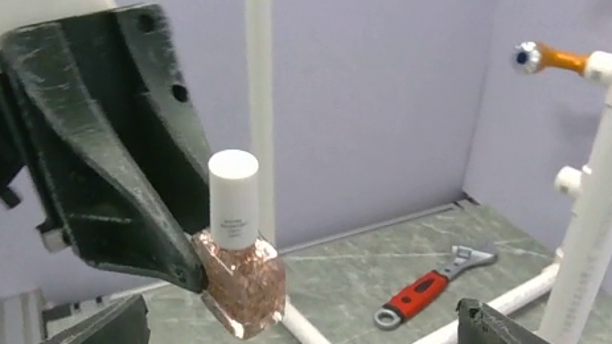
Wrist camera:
If a printer prints this photo starting from its top edge, which of the white cap seen at [233, 166] or the red-handled wrench seen at [419, 293] gets printed first?
Options: the white cap | the red-handled wrench
the white cap
Would it be a mistake to describe the red-handled wrench seen at [419, 293] as being to the left of the bottle seen at [245, 293] in this photo?
Options: no | yes
yes
If this image loads line by line from the bottom up, which of the white cap seen at [233, 166] or the red-handled wrench seen at [419, 293] appears on screen first?
Options: the white cap | the red-handled wrench
the red-handled wrench
To give the bottle seen at [245, 293] more sideways clearance from the red-handled wrench seen at [419, 293], which way should the bottle seen at [245, 293] be slid in the image, right or left?
Options: right | left
left
